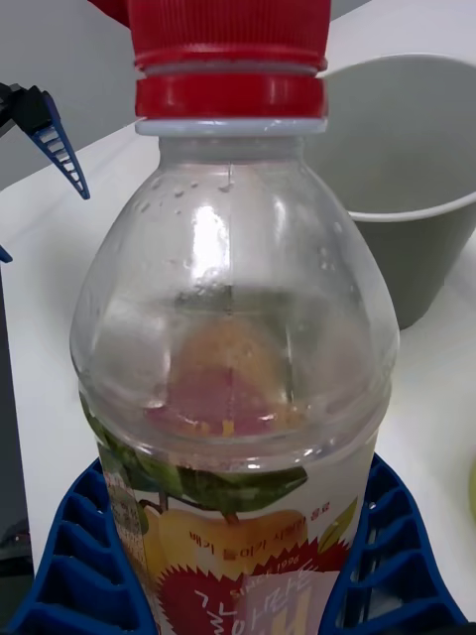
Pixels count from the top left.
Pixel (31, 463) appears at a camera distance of 0.478 meters.
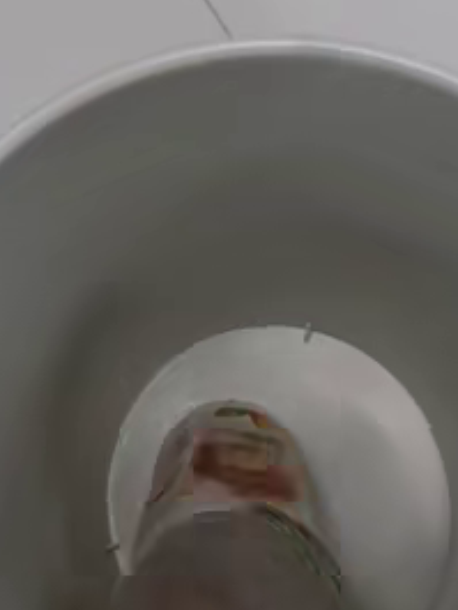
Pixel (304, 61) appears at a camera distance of 0.245 meters.
